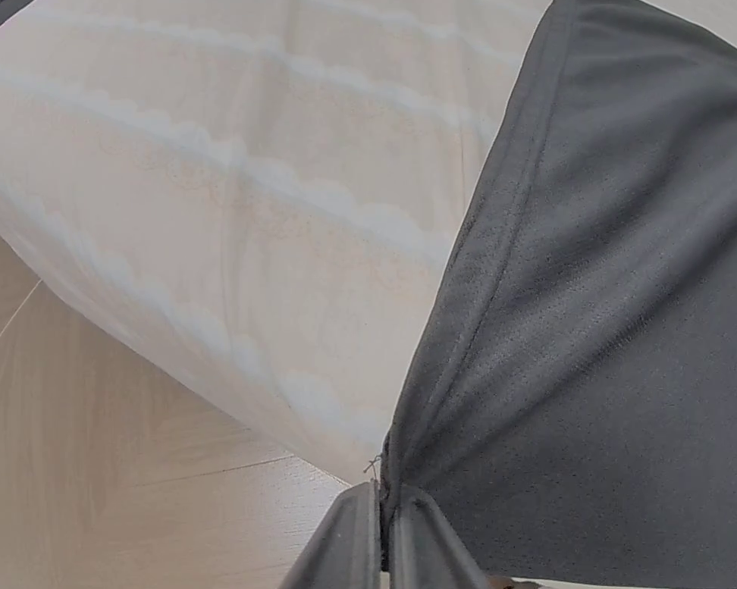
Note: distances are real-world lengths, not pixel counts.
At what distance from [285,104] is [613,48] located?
8.83 inches

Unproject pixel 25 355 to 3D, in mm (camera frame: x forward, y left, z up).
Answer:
(573, 622, -110)

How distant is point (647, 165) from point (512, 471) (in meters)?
0.153

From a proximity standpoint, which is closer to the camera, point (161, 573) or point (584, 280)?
point (584, 280)

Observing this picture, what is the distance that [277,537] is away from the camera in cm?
47.3

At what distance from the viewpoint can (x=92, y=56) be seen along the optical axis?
22.2 cm

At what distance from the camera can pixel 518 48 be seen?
21.7 cm

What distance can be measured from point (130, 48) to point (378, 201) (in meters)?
0.222

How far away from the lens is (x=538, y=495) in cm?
11.7

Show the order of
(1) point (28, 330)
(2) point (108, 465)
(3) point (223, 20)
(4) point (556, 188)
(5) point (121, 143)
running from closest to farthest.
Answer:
(4) point (556, 188) < (5) point (121, 143) < (3) point (223, 20) < (2) point (108, 465) < (1) point (28, 330)

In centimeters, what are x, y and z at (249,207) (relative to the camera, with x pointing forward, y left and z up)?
(16.6, 5.2, 3.8)

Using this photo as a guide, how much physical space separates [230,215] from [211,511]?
1.606 feet

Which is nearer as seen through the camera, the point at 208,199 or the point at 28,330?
the point at 208,199

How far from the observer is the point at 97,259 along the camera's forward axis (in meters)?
0.180

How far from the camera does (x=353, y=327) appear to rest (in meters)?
0.147

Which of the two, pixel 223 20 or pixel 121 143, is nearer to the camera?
pixel 121 143

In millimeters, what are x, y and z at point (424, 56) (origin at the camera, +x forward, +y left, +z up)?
(210, -33, 142)

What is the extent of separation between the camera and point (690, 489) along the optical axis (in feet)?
0.352

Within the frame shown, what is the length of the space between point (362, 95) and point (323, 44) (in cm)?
5.7

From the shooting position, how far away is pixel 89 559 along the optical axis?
444mm

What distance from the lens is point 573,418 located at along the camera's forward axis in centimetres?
12.1

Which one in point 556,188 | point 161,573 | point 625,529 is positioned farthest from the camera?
point 161,573

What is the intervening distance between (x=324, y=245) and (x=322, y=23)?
172 millimetres
